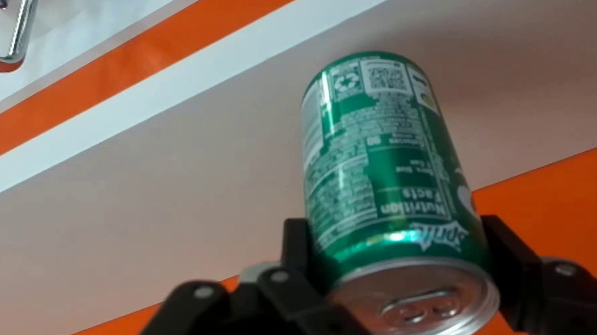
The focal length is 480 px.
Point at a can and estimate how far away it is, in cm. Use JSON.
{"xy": [400, 267], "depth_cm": 13.3}
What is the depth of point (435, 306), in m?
0.146
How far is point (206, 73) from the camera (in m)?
0.221
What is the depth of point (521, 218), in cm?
33.6
